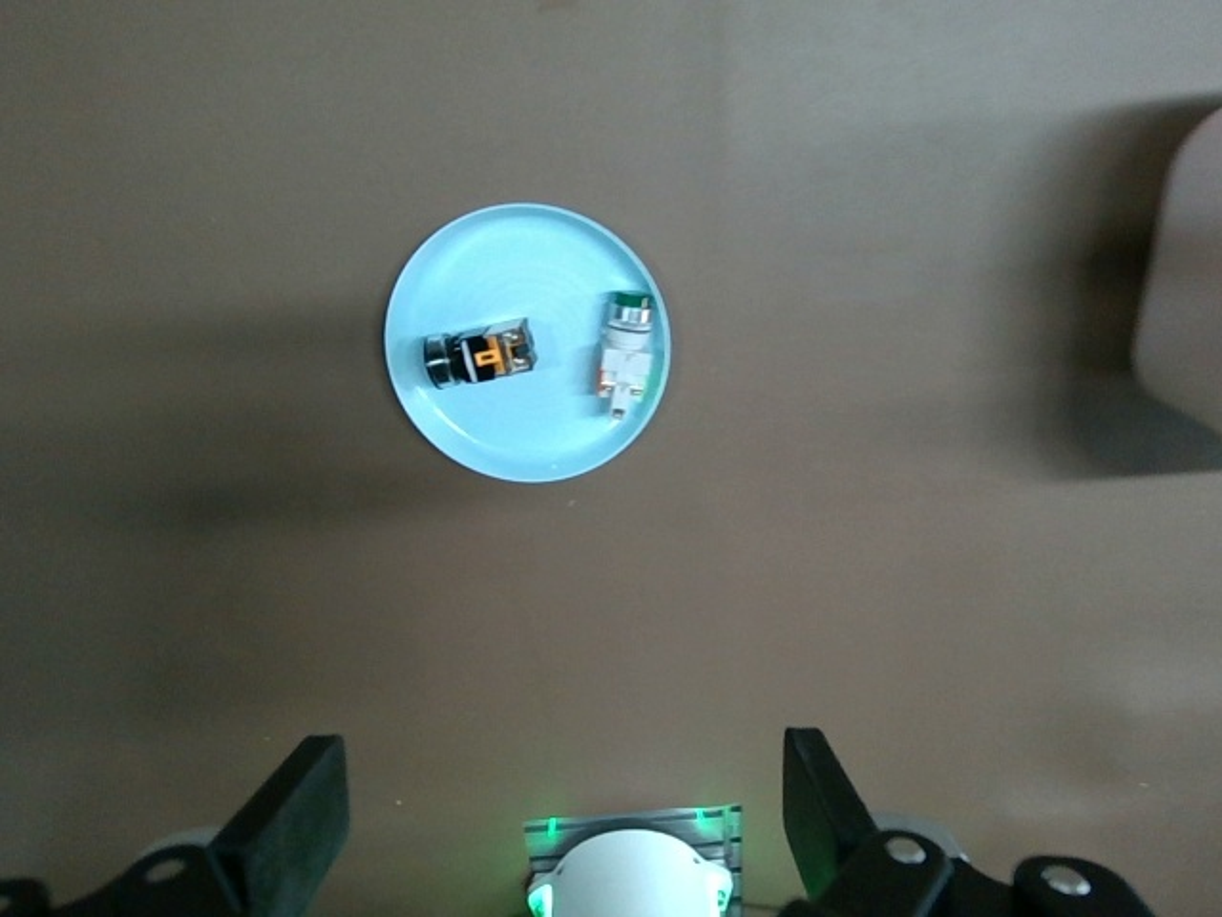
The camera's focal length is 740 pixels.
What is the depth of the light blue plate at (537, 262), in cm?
48.6
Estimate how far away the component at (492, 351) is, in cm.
48.2
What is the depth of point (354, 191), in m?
0.46
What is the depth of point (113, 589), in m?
0.56
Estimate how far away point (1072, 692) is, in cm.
62.9
